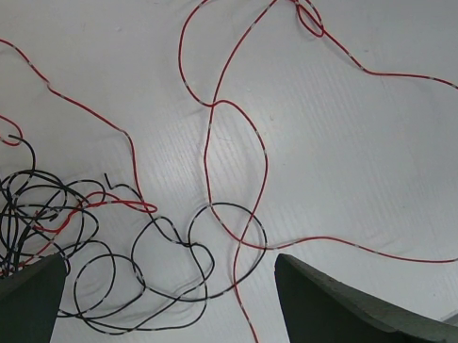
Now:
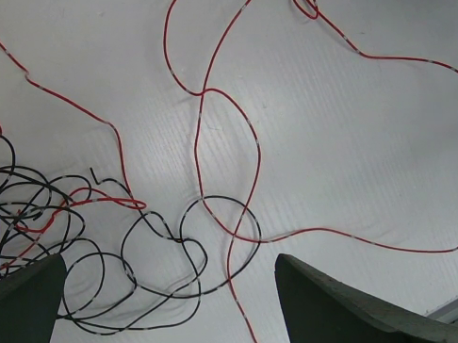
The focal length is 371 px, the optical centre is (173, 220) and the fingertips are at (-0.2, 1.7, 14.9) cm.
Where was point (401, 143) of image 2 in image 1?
[404, 157]
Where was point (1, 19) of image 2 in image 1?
[26, 33]
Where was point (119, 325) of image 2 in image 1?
[127, 326]
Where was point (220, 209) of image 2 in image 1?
[228, 216]
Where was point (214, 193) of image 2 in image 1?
[222, 200]
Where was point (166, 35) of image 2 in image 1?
[181, 49]
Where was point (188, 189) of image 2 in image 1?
[196, 196]
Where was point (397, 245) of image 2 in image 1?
[400, 255]
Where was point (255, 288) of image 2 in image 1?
[261, 294]
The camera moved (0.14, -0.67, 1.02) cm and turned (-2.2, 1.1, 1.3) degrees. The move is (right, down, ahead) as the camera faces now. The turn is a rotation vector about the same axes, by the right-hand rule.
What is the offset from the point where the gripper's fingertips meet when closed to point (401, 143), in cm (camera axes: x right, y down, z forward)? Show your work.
In image 1: (404, 157)
Lens distortion: small
With the camera's turn undone = (404, 157) rotated by (2.2, -1.1, -1.3) degrees = (394, 138)
Shift in x = 394 - 401 = -7 px, too small to triangulate
Depth ~ 26.8 cm
Right of the camera ~ 16.7 cm
Down from the camera ~ -5.7 cm
From the fingertips = (right, down, depth) - fingertips = (16.7, -5.7, 26.8) - (-0.2, 1.7, 14.9) = (16.9, -7.4, 11.9) cm
If I closed now, would that point be between the fingertips? no
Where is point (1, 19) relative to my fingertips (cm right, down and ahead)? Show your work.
In image 1: (26, 33)
Lens distortion: small
With the camera's turn undone = (26, 33) rotated by (2.2, -1.1, -1.3) degrees = (10, 17)
Shift in x = 10 - 1 = 9 px, too small to triangulate
Depth ~ 21.4 cm
Right of the camera ~ -10.1 cm
Down from the camera ~ -11.8 cm
From the fingertips = (right, down, depth) - fingertips = (-10.1, -11.8, 21.4) - (-0.2, 1.7, 14.9) = (-9.9, -13.5, 6.5) cm
If I closed now, would that point be between the fingertips? no
